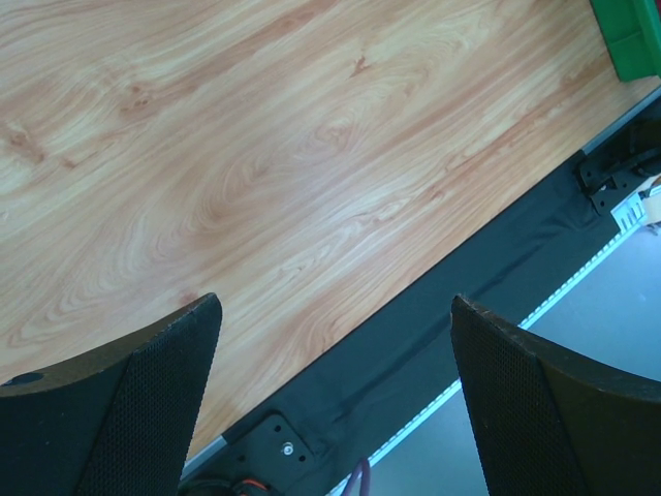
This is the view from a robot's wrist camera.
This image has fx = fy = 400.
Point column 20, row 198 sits 0.30 meters from the camera.
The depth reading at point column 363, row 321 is 0.40 meters.
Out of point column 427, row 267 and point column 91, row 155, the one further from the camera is point column 427, row 267.
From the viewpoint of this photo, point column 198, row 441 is 0.36 meters away.
